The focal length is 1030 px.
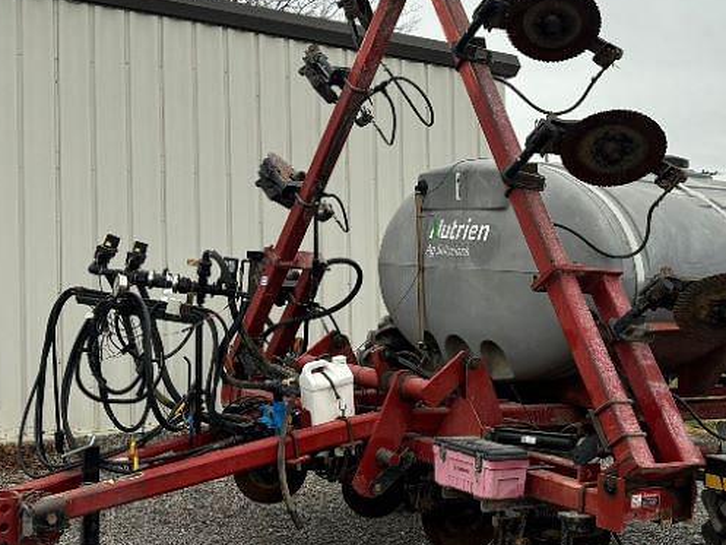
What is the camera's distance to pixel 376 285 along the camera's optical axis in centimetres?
1007

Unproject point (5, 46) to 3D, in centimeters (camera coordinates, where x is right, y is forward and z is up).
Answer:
(-277, 814, 177)

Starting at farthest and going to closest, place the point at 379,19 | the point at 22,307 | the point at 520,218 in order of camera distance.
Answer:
1. the point at 22,307
2. the point at 379,19
3. the point at 520,218

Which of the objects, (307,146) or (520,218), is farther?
(307,146)

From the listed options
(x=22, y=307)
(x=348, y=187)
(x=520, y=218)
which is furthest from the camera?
(x=348, y=187)

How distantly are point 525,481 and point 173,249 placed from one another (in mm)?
5655

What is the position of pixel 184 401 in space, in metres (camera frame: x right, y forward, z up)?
(-0.86, 5.08, -0.62)

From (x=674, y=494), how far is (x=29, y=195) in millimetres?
6134

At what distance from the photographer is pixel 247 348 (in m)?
5.12

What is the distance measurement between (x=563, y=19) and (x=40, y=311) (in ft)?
18.4

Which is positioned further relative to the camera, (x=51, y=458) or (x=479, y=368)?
(x=51, y=458)

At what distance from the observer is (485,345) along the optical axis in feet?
14.9

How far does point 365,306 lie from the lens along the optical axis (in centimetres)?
988

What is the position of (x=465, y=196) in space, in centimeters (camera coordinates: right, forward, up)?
(47, 462, 34)

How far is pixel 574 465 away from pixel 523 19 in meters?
1.68

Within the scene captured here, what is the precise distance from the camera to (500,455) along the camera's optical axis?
12.0 feet

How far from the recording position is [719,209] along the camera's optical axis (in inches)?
192

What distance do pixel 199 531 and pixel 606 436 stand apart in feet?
9.55

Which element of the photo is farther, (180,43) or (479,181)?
(180,43)

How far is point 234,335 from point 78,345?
76cm

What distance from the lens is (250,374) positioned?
203 inches

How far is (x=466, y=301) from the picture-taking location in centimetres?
455

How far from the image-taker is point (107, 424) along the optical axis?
8.62 m
